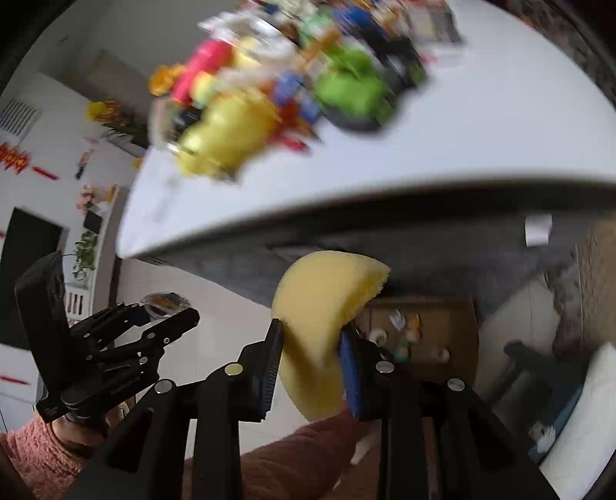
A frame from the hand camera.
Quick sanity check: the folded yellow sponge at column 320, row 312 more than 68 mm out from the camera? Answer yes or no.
Yes
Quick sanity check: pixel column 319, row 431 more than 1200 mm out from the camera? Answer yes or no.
No
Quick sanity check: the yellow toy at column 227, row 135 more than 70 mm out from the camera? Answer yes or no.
Yes
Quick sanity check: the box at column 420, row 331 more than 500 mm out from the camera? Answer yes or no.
Yes
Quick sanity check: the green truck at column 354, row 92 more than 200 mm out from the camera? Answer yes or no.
No
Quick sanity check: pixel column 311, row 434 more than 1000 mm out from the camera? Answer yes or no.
No
